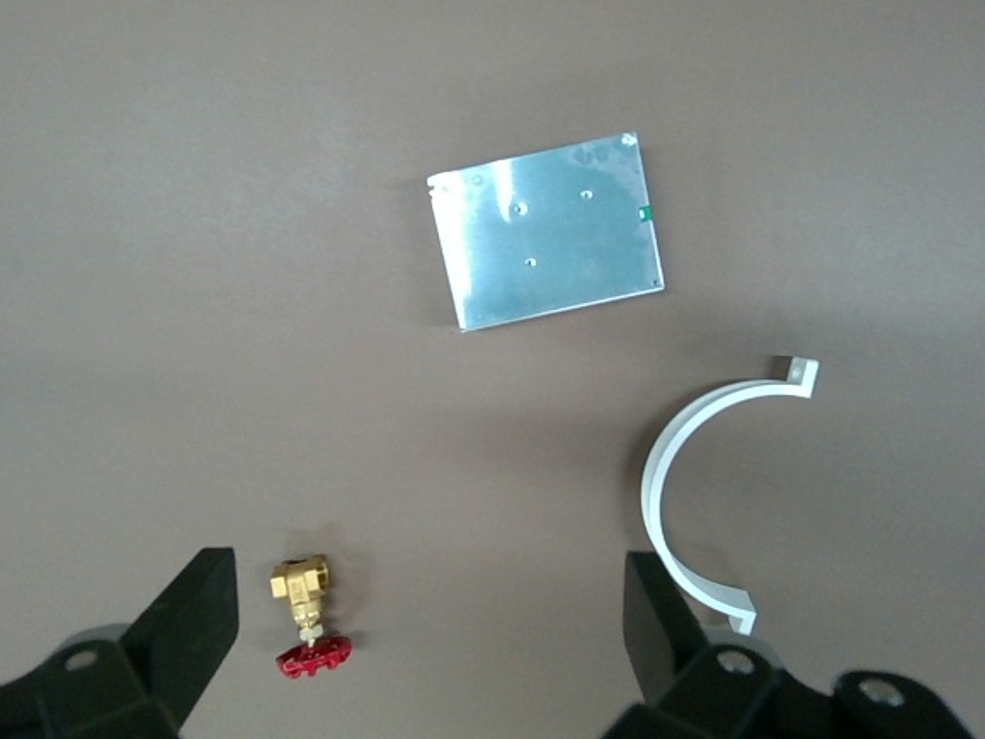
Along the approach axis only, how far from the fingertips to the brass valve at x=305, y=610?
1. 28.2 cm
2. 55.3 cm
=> 1. 28.2 cm
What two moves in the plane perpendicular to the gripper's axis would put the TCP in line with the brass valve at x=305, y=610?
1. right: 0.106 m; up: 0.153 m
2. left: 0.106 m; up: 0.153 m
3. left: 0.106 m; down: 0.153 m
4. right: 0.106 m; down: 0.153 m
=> 3. left: 0.106 m; down: 0.153 m
